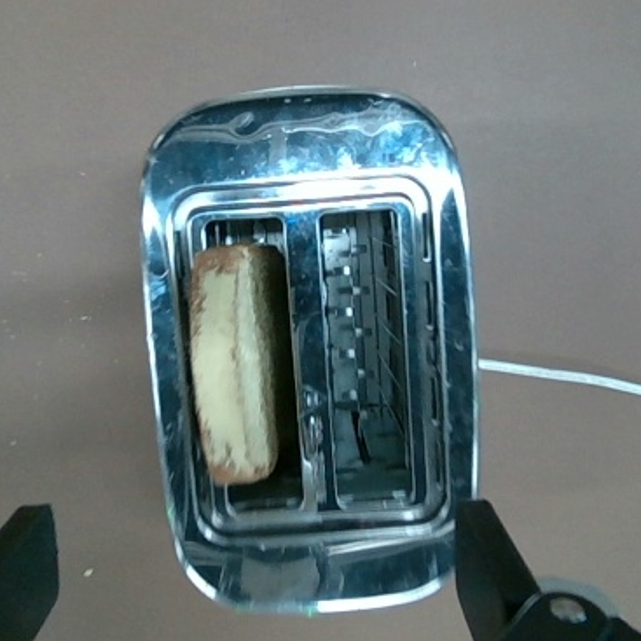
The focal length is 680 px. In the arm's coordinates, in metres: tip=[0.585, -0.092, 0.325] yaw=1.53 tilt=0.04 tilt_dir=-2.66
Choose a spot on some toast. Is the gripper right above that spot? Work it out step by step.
Toast: at (240, 364)
Going straight down, the gripper lands at: (282, 366)
Gap right in the picture: about -0.016 m
Gap up in the picture: about 0.012 m
Picture right, in the arm's axes = (cos(yaw), sin(yaw)) = (cos(1.53), sin(1.53)) = (0.041, 0.999)
Picture up, in the arm's axes = (-sin(yaw), cos(yaw)) = (-0.999, 0.041)
Move = gap right * picture right + gap up * picture up = -0.016 * (0.041, 0.999) + 0.012 * (-0.999, 0.041) = (-0.013, -0.015) m
Target = tip + move = (0.585, -0.092) + (-0.013, -0.015) = (0.572, -0.107) m
Length of the move = sqrt((-0.013)^2 + (-0.015)^2) = 0.01985 m
Lined up (within 0.02 m)? 0.01985 < 0.02, so yes
